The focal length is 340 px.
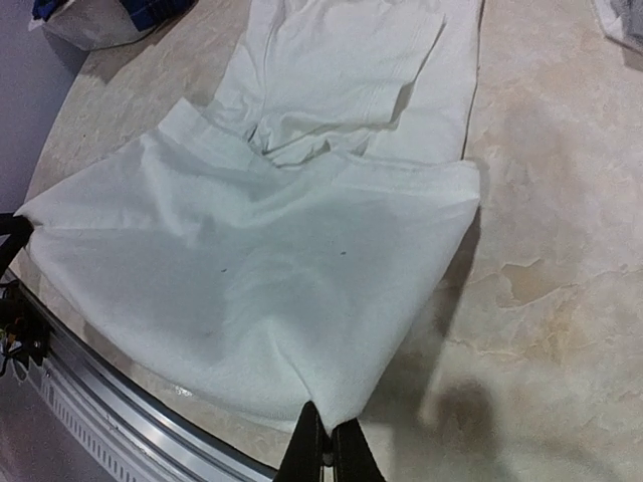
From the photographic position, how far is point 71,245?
0.185 m

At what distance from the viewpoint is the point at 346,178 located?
23.5 cm

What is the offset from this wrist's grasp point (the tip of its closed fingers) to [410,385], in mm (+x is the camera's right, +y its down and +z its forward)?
(58, 46, 121)

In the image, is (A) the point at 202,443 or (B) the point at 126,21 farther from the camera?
(B) the point at 126,21

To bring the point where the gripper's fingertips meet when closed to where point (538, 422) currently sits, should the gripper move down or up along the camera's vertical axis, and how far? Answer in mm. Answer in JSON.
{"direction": "down", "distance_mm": 71}

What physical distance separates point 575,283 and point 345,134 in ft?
0.667

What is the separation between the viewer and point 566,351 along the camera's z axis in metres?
0.183

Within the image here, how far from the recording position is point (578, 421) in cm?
16.7

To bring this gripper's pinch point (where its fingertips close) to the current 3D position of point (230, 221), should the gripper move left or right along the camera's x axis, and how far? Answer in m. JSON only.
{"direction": "left", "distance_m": 0.065}

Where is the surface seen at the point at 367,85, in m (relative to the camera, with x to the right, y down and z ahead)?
(0.036, -0.124, 0.257)

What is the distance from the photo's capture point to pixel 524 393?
18.6cm

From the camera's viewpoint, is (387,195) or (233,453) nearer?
(387,195)

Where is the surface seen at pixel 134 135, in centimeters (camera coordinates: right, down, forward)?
(-23.9, -13.3, 37.6)

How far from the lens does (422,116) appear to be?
0.794 ft

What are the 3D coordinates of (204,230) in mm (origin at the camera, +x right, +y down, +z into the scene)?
(-82, -6, 226)

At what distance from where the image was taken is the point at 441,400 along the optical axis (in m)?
0.205

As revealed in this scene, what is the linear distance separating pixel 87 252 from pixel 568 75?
1.286ft

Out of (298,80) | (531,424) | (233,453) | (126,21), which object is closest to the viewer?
(531,424)

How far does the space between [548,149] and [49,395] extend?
2.092ft

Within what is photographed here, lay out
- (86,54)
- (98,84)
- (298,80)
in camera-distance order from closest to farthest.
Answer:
(298,80) < (98,84) < (86,54)

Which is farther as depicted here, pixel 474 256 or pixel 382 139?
pixel 382 139

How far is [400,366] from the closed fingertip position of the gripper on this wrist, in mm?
141

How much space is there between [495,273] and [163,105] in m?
0.397

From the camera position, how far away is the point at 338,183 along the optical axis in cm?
23.4

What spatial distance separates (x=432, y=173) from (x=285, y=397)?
6.52 inches

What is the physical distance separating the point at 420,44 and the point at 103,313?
1.006 ft

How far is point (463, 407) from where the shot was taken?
0.198 m
